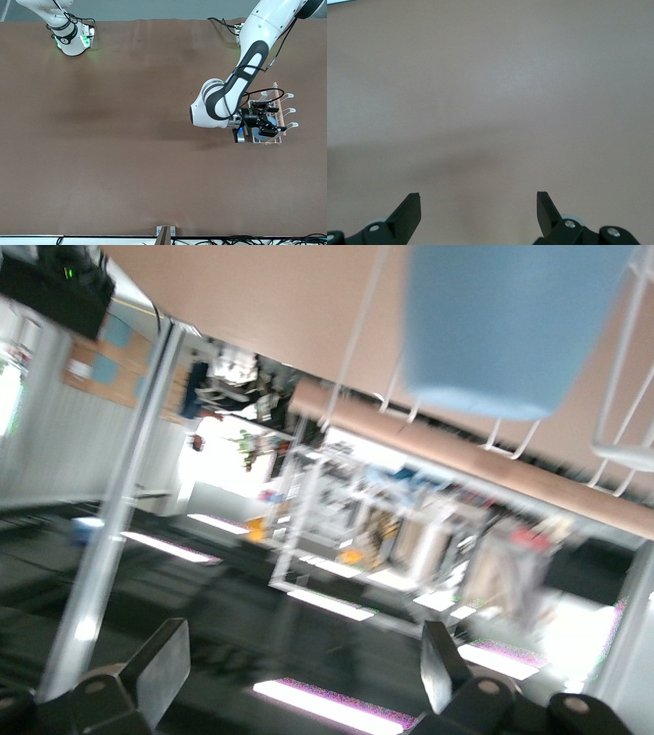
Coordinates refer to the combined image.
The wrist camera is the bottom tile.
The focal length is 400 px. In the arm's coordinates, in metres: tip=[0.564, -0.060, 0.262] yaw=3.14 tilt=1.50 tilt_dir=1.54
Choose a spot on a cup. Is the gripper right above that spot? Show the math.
Cup: pixel (506, 327)
Spot straight below the gripper: (419, 316)
Offset right in the image: about 0.030 m
Offset up in the image: about 0.017 m (measured in the arm's xy plane; from this camera angle, the point appears below the landing spot)
Image right, in the arm's axes = (cos(yaw), sin(yaw)) = (cos(3.14), sin(3.14)) = (-1.000, 0.002)
Image up, in the arm's axes = (-sin(yaw), cos(yaw)) = (-0.002, -1.000)
Move = offset right * image right + offset up * image up = 0.030 * (-1.000, 0.002) + 0.017 * (-0.002, -1.000) = (-0.030, -0.017) m
Goal = tip + move = (0.564, -0.060) + (-0.030, -0.017) = (0.534, -0.077) m
Length of the move = sqrt((-0.030)^2 + (-0.017)^2) = 0.034 m
Lined up (within 0.02 m)? 0.034 >= 0.02, so no
